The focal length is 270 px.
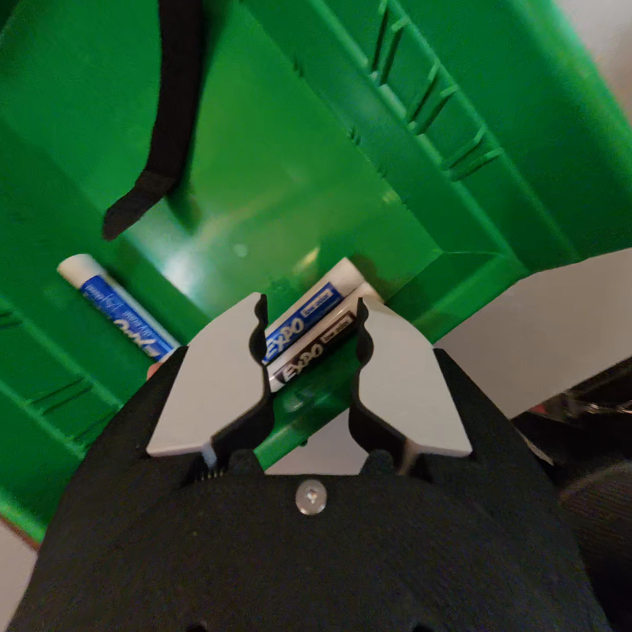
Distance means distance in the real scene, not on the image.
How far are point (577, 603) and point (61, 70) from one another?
0.939 feet

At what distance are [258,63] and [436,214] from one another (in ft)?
0.417

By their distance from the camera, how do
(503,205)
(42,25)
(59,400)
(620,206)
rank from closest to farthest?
(620,206) < (503,205) < (59,400) < (42,25)

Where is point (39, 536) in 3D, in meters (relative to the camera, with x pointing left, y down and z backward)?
(0.101, 0.081, -0.097)

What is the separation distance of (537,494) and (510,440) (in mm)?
12

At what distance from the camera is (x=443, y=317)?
4.80 inches

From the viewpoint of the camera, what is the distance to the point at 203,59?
0.146 metres

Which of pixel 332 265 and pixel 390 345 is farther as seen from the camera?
pixel 332 265

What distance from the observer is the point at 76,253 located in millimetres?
176

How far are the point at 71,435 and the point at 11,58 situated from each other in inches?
8.45

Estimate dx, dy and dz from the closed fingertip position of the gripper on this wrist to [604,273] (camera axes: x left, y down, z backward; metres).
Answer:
(-0.174, -0.016, -0.014)

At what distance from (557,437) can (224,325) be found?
0.224 meters

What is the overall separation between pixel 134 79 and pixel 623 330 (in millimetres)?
329

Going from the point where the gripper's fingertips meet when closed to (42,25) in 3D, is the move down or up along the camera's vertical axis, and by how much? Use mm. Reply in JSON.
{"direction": "up", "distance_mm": 153}

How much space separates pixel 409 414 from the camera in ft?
0.229

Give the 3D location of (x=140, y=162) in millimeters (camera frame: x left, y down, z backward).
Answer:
(107, -93, -161)

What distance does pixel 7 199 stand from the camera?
0.550 feet

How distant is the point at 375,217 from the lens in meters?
0.159

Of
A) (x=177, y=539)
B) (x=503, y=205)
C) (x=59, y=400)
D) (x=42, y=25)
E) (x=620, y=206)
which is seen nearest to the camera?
(x=177, y=539)

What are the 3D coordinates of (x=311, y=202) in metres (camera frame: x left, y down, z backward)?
(0.002, -0.068, -0.160)

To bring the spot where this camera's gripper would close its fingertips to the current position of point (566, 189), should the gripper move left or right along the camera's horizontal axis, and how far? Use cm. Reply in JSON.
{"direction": "right", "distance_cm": 7.1}

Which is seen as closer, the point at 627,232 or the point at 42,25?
the point at 627,232

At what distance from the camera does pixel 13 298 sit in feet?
0.448

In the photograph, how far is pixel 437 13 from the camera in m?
0.068

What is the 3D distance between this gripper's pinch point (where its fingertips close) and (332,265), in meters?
0.034

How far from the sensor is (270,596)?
3.9 centimetres

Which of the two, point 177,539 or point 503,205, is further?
point 503,205
